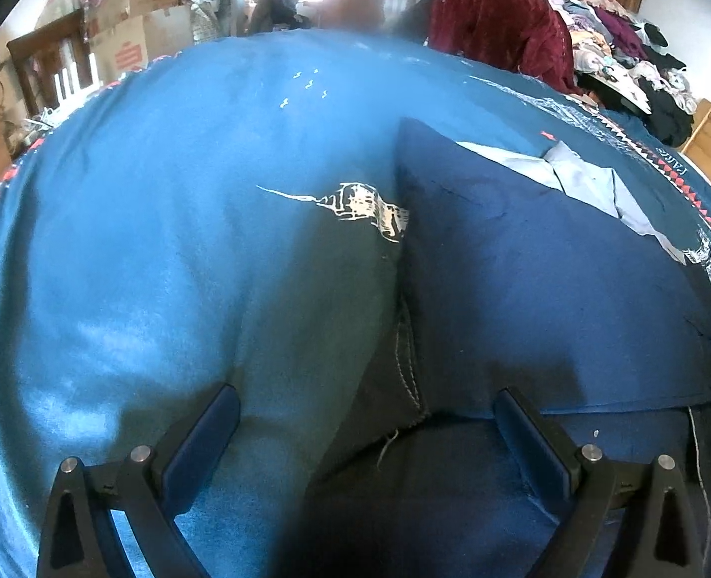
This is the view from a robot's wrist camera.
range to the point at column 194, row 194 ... 17.6cm
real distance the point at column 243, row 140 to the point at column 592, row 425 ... 31.1cm
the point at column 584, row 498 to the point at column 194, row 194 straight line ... 23.4cm
